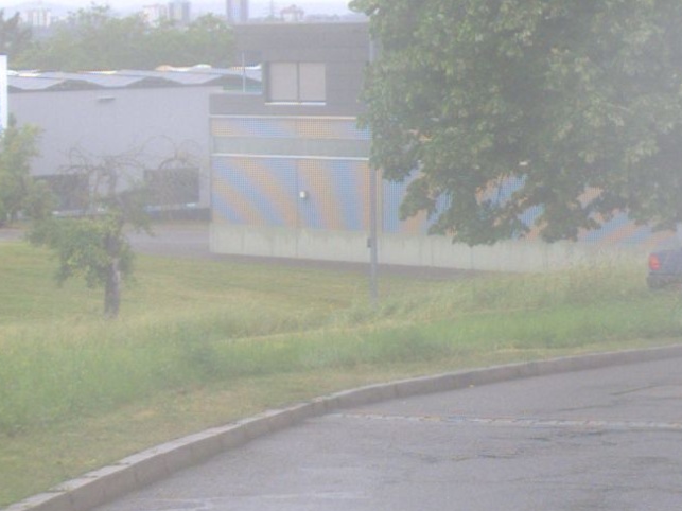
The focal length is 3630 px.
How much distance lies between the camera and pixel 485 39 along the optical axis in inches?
1881

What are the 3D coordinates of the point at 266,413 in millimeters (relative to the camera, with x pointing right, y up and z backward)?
(-527, -1113, -25758)

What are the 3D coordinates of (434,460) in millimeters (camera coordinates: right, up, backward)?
(606, -1319, -23534)

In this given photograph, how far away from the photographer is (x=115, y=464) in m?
21.2

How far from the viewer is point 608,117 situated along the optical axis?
4613 cm

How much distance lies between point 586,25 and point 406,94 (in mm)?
3602

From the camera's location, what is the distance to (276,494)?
20443 millimetres

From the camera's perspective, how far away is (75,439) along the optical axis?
23.4 metres

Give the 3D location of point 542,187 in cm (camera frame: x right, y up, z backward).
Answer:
(263, 88, -4741)

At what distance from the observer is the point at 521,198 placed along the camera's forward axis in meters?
48.0

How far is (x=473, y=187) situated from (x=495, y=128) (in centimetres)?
98

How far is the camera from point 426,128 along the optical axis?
161 feet

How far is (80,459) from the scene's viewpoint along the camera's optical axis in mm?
21236

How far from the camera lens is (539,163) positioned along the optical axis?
4724cm
